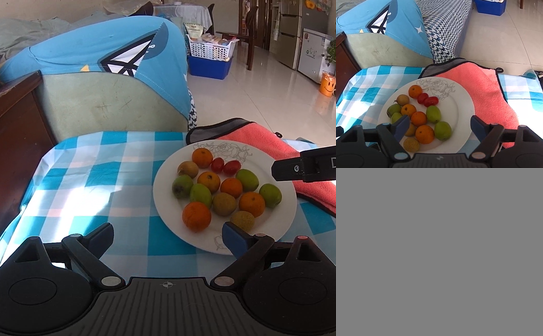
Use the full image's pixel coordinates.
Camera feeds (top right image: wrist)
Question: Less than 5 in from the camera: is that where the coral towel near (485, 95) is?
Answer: No.

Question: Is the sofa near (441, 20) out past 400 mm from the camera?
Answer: Yes.

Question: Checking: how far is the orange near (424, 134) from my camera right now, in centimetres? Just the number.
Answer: 20.2

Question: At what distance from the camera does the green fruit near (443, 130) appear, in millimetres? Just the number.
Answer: 202

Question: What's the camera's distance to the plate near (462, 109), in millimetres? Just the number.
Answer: 240

